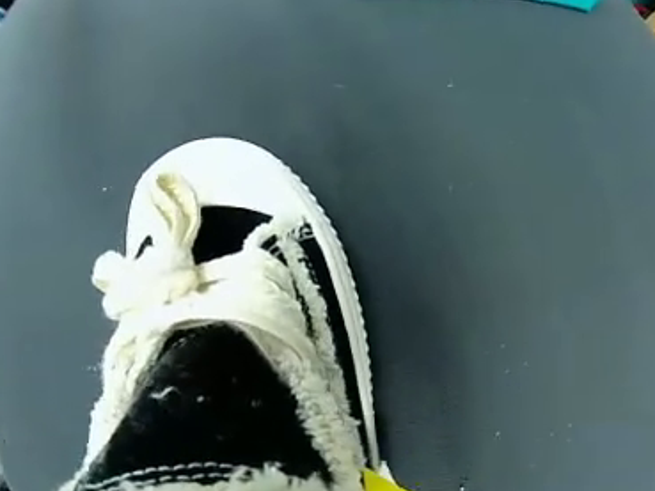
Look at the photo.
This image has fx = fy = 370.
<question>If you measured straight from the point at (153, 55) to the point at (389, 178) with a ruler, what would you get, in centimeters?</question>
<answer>19.0 centimeters</answer>
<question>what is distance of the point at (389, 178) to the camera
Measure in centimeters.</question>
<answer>19.5 centimeters</answer>
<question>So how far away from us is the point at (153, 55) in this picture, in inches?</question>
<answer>8.8 inches</answer>
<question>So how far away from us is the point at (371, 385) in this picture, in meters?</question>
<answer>0.171 meters</answer>
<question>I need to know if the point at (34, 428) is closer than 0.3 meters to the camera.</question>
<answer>yes</answer>
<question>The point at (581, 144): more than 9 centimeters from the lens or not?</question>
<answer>yes</answer>
